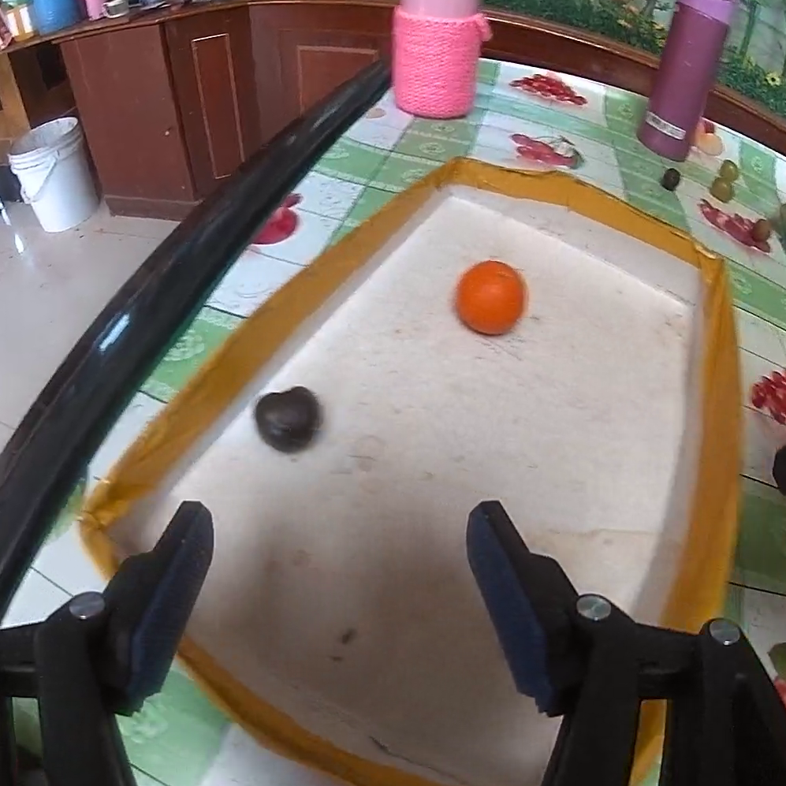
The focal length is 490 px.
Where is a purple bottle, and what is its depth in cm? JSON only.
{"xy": [687, 65], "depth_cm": 30.1}
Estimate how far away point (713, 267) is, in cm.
21.4
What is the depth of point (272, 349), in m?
0.202
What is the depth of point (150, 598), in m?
0.077
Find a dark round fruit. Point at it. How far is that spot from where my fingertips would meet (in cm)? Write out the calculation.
Where the fingertips would meet: at (336, 509), depth ≈ 13.1 cm
Dark round fruit: at (287, 418), depth ≈ 18.0 cm
Forward = object depth - fingertip depth = 18.0 - 13.1 = 4.9 cm
Right of the fingertips ≈ -1.9 cm
Down from the fingertips ≈ -2.2 cm
Straight-line distance = √(forward² + right² + down²) = √(4.9² + (-1.9)² + (-2.2)²) = 5.7 cm
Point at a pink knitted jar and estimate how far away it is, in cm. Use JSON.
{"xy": [437, 49], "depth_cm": 33.0}
